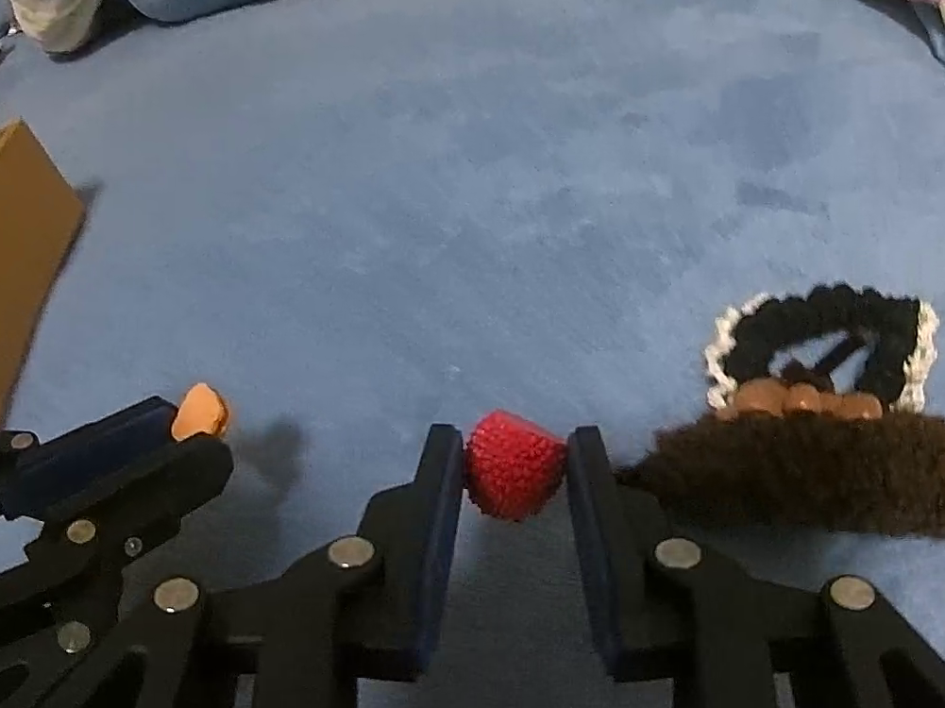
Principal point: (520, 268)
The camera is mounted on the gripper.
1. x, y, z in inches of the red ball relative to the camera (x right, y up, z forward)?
(0.0, -1.5, 4.6)
